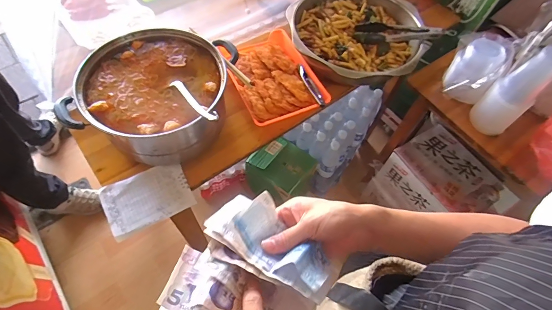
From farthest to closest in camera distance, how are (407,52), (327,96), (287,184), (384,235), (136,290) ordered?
(136,290) > (287,184) > (407,52) > (327,96) > (384,235)

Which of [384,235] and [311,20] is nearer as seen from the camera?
[384,235]

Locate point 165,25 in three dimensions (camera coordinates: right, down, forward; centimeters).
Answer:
(-30.9, -36.3, 89.5)

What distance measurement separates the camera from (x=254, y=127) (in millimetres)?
793

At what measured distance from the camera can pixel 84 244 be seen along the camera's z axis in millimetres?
1339

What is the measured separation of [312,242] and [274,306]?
75mm

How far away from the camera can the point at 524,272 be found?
0.206 m

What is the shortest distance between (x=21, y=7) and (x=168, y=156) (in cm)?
75.3

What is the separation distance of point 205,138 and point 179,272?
1.422ft

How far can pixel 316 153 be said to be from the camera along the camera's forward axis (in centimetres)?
127.9

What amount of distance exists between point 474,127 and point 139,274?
53.20 inches

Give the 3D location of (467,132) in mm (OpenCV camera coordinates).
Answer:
(497, -57, 829)

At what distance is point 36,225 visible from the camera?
1.362 metres

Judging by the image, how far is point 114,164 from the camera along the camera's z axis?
724mm

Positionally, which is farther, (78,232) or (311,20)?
(78,232)

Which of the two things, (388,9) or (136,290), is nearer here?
(388,9)

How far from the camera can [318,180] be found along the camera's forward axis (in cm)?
138.0

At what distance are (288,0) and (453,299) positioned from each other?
3.134 ft

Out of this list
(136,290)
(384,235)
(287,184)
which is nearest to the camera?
(384,235)

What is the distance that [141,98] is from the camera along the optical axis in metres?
0.650

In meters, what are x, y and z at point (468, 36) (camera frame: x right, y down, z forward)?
(0.523, -0.320, 0.868)

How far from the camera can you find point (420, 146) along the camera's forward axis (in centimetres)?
118.7

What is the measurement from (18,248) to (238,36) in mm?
990
